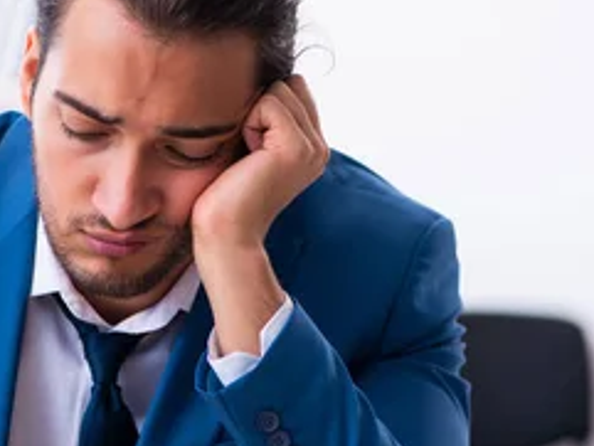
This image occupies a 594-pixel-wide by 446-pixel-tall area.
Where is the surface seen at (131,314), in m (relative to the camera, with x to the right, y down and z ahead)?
(-0.15, 0.08, 1.76)

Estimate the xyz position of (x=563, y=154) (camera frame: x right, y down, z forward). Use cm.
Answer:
(65, -17, 491)

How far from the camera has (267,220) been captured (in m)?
1.68

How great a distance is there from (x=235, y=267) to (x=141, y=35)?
0.69ft

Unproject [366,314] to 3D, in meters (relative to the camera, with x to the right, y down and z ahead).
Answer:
(0.06, 0.08, 1.77)

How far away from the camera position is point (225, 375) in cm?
154

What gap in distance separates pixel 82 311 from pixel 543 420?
3.06 metres

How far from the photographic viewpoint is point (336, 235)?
1.81 metres

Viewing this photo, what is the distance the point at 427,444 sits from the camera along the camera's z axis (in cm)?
172

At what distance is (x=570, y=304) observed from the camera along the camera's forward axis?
4878 millimetres

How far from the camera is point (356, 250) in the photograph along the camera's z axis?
1.80 metres

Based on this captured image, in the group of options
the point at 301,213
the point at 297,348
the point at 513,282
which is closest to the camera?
the point at 297,348

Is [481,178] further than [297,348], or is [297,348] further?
[481,178]

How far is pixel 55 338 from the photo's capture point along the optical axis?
178 centimetres

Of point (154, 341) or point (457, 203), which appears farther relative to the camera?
point (457, 203)

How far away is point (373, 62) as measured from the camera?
16.1 ft

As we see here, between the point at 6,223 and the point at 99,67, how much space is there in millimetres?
215

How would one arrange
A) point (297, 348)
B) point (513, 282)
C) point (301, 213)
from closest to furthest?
1. point (297, 348)
2. point (301, 213)
3. point (513, 282)

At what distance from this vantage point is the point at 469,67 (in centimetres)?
491

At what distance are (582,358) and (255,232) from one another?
10.5 ft

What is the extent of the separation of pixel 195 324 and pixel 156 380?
69 millimetres

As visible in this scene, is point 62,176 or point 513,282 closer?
point 62,176

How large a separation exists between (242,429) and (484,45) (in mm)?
3471
